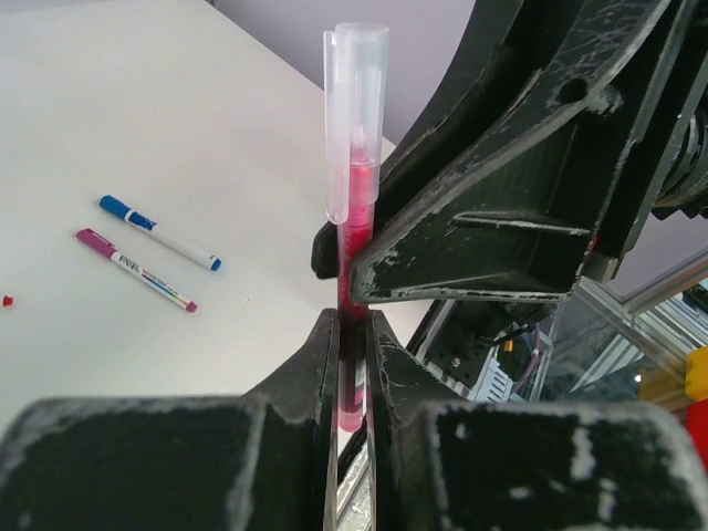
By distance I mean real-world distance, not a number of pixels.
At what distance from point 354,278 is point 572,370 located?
0.707 m

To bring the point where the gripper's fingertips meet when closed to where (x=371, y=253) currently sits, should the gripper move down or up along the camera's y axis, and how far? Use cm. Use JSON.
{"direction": "up", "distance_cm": 2.2}

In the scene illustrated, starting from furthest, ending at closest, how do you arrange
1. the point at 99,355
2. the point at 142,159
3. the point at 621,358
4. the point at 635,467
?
1. the point at 621,358
2. the point at 142,159
3. the point at 99,355
4. the point at 635,467

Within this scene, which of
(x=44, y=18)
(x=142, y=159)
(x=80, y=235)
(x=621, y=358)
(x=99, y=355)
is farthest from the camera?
(x=621, y=358)

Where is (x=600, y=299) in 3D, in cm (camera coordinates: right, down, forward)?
(43.2, 5.8, 76.0)

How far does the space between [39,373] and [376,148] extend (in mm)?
390

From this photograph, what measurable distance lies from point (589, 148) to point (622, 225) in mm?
32

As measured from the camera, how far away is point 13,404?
1.103 feet

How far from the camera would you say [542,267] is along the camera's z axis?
0.145m

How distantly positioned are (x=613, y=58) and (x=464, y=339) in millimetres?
478

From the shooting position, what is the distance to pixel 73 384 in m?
0.361

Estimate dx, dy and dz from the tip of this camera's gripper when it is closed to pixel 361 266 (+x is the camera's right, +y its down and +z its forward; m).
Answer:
(0.003, -0.019, -0.039)

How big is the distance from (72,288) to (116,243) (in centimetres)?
6.5

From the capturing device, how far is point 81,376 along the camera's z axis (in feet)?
1.202

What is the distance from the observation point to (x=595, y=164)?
0.131m

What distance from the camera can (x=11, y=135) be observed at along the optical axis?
472 millimetres

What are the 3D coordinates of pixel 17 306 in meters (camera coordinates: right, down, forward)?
(-0.301, 0.036, 0.377)

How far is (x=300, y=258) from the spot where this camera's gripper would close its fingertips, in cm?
40.0

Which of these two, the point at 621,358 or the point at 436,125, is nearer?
the point at 436,125

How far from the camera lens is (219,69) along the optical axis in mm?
703

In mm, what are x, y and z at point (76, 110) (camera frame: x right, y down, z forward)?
(-349, -194, 530)

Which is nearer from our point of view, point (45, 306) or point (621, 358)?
point (45, 306)

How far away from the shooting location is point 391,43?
0.744m

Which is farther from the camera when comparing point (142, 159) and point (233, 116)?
point (233, 116)

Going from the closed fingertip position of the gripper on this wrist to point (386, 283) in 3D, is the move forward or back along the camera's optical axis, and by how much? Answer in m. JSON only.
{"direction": "back", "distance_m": 0.033}

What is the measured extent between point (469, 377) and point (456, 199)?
45.6 centimetres

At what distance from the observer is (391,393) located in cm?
7.9
